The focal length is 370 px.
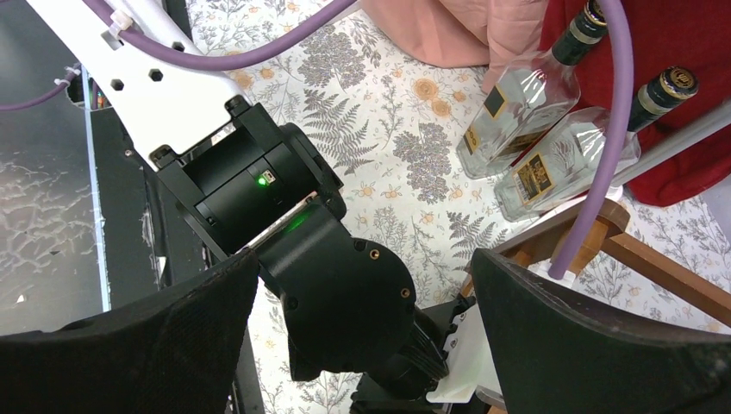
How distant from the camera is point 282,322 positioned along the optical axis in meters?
0.47

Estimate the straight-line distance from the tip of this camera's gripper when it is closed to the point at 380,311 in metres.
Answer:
0.03

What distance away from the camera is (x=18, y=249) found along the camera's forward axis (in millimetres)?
467

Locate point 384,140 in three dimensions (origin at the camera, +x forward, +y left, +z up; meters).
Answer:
(0.559, -0.022, 0.106)

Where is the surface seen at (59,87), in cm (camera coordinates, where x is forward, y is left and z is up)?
(53.5, 45.0, 18.0)

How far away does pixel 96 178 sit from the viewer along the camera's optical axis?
0.50m

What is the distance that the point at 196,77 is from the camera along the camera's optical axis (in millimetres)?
184

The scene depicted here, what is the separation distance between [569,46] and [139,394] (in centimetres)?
38.4

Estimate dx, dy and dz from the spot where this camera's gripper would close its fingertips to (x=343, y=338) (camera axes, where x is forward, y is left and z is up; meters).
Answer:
(0.008, 0.010, -0.035)

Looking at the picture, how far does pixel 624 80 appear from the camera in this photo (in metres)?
0.15

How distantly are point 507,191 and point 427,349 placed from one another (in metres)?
0.35

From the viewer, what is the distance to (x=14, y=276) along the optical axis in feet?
1.50

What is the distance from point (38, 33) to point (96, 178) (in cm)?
26.9

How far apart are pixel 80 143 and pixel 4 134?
0.333 feet

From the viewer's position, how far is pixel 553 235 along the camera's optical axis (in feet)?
1.00

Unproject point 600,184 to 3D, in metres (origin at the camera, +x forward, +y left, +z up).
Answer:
(0.161, -0.101, 0.012)

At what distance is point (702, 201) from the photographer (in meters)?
0.57

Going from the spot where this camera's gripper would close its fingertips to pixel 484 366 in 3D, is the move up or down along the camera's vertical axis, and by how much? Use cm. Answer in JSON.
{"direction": "down", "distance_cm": 6.1}

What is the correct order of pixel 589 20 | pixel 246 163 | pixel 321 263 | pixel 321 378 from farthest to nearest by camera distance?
pixel 321 378 > pixel 589 20 > pixel 246 163 > pixel 321 263

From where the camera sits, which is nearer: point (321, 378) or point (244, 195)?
point (244, 195)

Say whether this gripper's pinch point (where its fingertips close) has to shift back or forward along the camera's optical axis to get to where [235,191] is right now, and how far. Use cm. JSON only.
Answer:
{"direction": "forward", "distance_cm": 4.7}

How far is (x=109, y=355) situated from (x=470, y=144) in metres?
0.49

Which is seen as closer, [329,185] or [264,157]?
[264,157]

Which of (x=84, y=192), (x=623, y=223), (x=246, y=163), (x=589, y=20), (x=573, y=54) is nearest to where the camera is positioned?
(x=246, y=163)

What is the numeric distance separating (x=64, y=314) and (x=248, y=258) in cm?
46.6

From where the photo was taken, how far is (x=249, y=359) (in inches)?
17.93

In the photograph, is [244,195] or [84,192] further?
[84,192]
